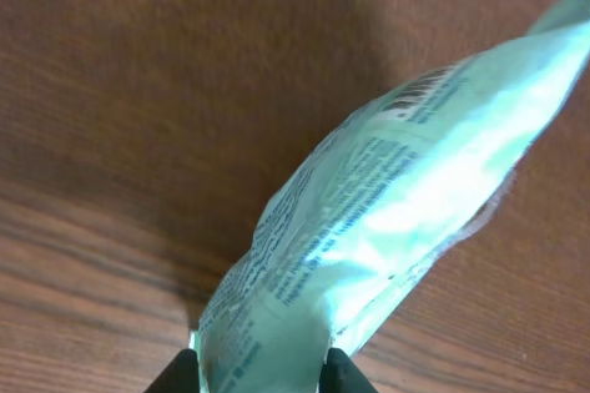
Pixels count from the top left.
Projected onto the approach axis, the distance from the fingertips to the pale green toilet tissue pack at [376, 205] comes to 0.8 cm.
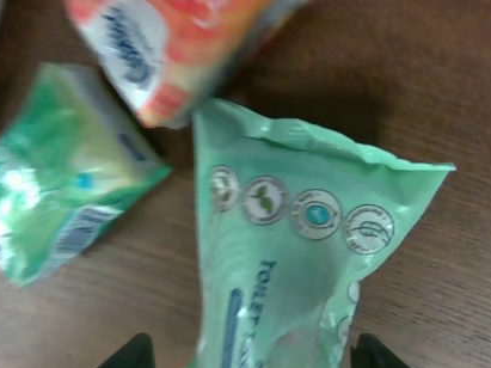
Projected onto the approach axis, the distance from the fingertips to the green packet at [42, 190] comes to 4.7 cm.
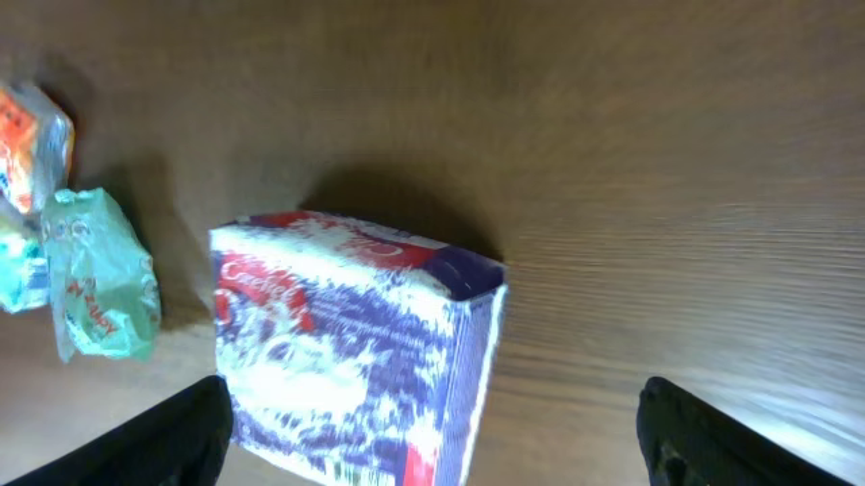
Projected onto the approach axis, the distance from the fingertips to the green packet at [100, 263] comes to 16.7 cm.
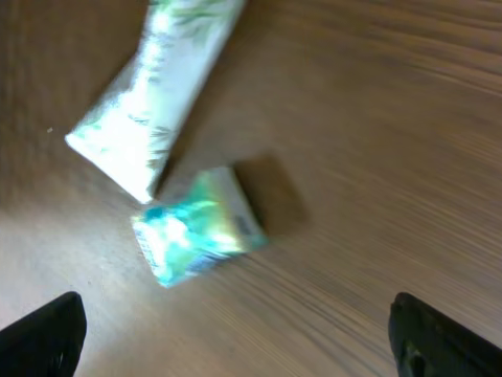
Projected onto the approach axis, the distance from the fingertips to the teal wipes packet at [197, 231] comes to 9.2 cm.
